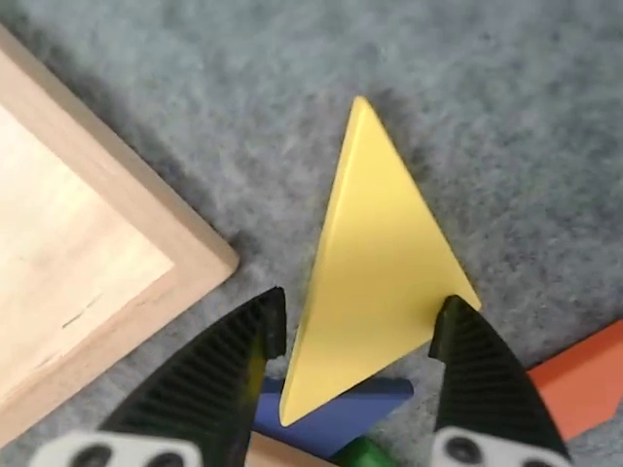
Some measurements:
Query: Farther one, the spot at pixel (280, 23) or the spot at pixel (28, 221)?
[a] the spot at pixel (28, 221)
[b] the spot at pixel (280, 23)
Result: [a] the spot at pixel (28, 221)
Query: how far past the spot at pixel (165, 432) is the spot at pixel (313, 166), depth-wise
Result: 1.3 inches
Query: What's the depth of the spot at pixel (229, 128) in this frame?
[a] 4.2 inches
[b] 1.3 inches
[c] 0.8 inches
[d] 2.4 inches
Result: [a] 4.2 inches
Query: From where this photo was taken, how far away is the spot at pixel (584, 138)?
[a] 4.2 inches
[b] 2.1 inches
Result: [a] 4.2 inches
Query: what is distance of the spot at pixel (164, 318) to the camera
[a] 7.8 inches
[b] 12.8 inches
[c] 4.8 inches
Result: [c] 4.8 inches
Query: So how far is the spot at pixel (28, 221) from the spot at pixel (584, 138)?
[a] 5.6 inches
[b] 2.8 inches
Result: [a] 5.6 inches
